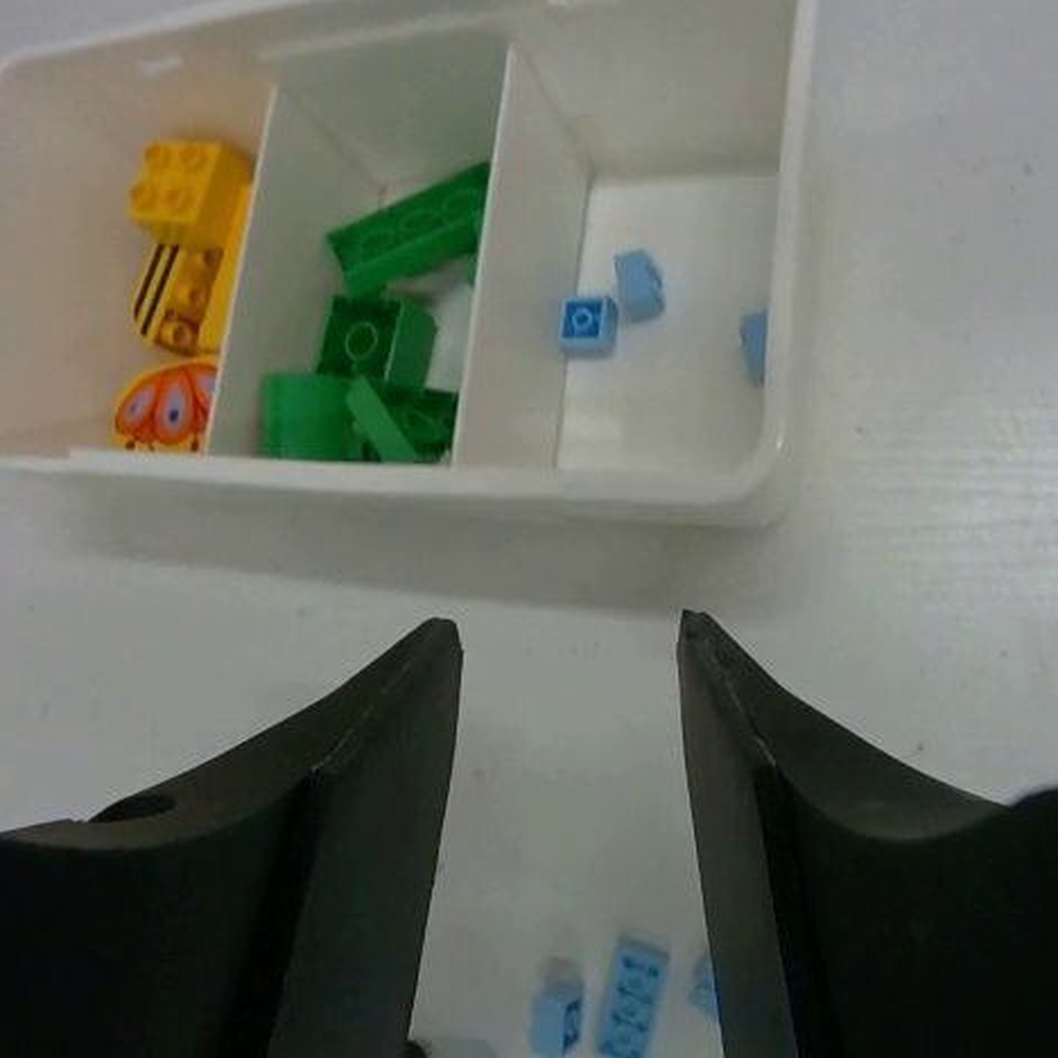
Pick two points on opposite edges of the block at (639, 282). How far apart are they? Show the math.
Actual size ≈ 2.2 cm
Opposite edges: (639, 249), (639, 319)
Size in the image = 319 - 249 = 70 px
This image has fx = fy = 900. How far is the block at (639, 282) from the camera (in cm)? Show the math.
Distance from the camera = focal length · actual size / size in the image = 900 · 2.2 / 70 = 28.3 cm
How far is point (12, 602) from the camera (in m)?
0.381
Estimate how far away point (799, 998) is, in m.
0.064
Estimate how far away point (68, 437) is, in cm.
32.4
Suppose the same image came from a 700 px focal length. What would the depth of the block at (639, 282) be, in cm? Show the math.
Distance from the camera = focal length · actual size / size in the image = 700 · 2.2 / 70 = 22.0 cm
